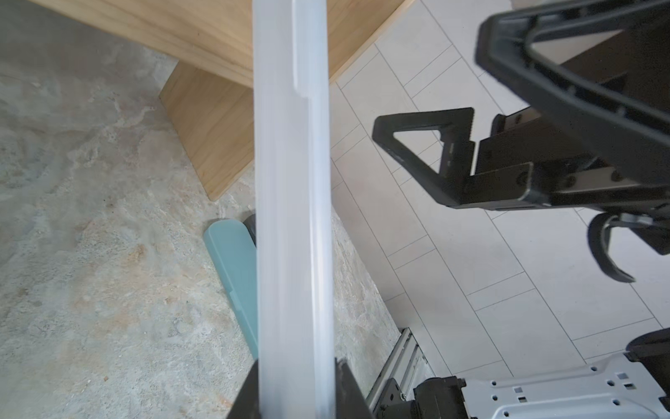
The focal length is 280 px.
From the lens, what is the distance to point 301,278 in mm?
77

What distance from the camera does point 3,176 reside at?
0.220 m

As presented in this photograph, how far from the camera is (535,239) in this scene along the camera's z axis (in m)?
0.667

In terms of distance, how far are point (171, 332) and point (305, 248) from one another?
0.280 meters

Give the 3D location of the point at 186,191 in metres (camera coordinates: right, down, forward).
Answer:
(-0.214, -0.024, 0.380)

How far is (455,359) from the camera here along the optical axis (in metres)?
0.760

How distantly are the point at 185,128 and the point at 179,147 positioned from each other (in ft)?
0.094

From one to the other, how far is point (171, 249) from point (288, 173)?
1.016 feet

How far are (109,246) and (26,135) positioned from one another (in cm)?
13.1

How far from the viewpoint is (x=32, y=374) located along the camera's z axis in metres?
0.182

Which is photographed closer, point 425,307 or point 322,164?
point 322,164

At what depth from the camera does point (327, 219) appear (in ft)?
0.263

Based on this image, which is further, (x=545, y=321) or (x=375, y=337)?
(x=545, y=321)

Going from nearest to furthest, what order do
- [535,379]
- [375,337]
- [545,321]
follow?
[535,379], [375,337], [545,321]

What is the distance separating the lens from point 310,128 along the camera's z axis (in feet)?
0.255

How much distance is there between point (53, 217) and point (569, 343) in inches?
36.02

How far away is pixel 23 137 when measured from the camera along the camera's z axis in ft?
0.803

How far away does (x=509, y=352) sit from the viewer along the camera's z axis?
27.97 inches

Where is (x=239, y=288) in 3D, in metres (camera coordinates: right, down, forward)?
(-0.127, 0.098, 0.357)

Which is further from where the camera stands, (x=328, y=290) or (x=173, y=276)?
(x=173, y=276)

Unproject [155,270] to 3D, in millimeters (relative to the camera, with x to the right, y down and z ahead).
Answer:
(-201, 64, 291)

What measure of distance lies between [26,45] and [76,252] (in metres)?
0.250

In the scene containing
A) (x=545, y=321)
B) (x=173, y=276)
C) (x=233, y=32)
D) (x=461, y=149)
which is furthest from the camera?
(x=545, y=321)
